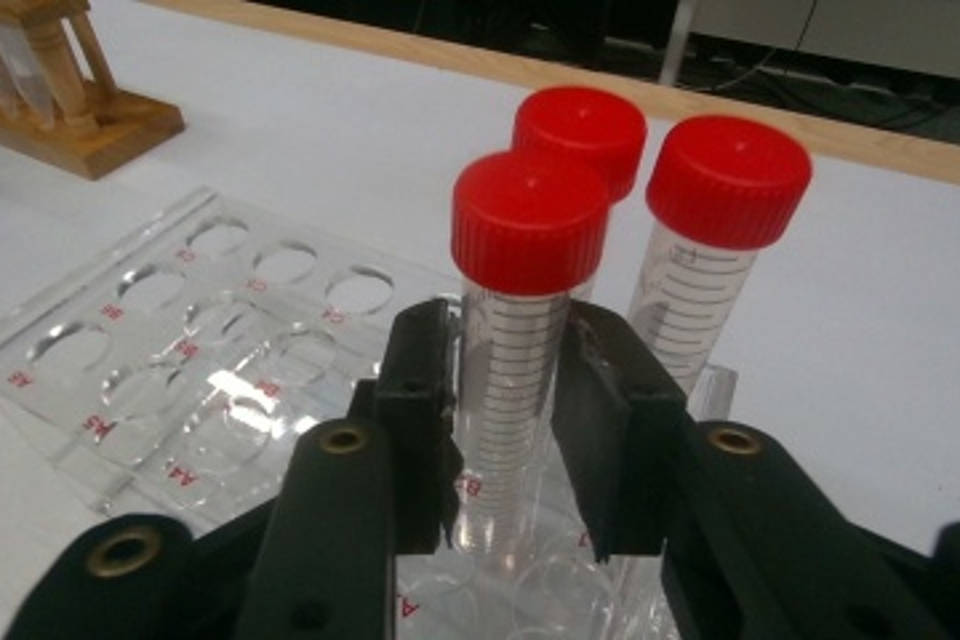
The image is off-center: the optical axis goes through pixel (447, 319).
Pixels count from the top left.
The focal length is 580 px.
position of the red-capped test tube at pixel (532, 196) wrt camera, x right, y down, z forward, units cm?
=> (0.9, -1.3, 6.2)
